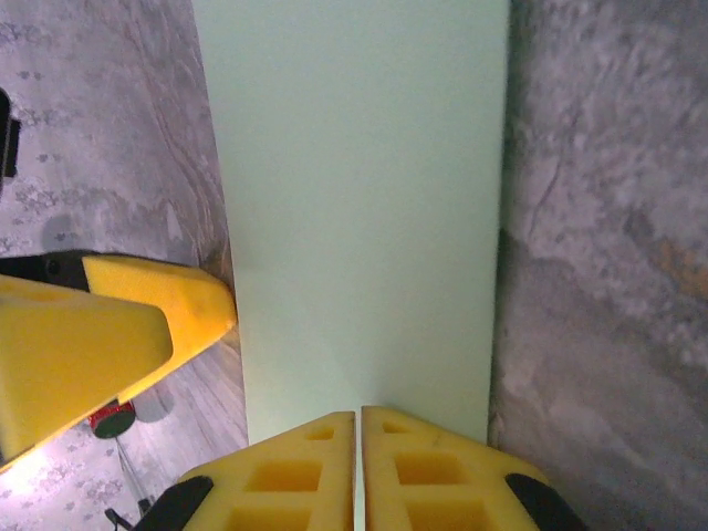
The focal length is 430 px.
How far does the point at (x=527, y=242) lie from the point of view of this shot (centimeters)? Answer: 6.1 cm.
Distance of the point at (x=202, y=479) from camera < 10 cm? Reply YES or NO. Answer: YES.
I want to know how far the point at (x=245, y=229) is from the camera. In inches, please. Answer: 5.3 in.
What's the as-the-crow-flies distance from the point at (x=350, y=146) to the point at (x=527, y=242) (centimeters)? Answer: 4.2 cm.
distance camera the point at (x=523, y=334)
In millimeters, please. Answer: 65 mm.
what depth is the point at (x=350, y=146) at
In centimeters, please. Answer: 8.8 cm.
